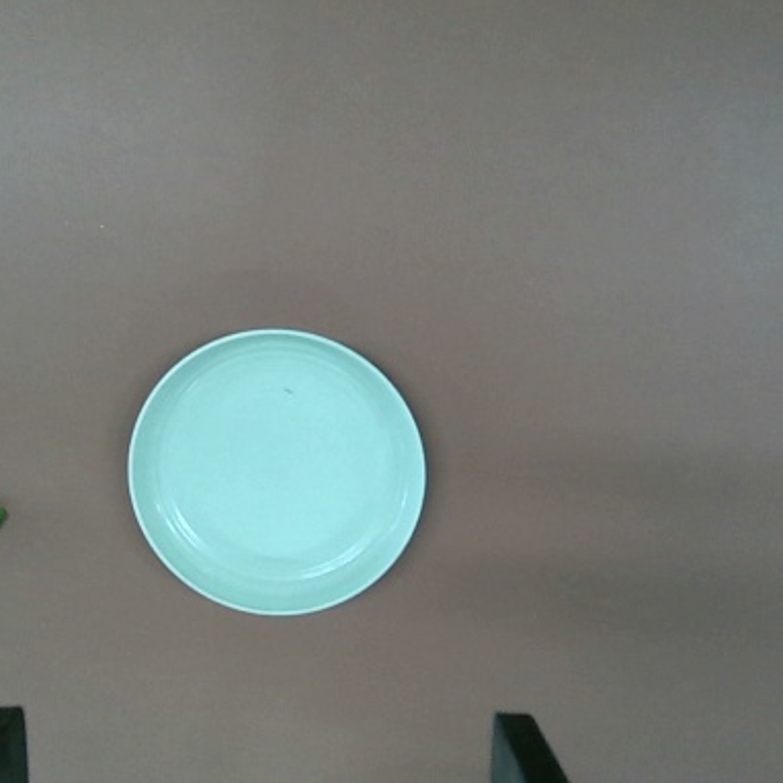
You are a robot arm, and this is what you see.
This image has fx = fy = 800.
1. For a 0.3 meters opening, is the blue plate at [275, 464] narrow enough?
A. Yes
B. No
A. Yes
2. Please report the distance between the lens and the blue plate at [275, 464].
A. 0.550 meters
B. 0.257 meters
A. 0.550 meters
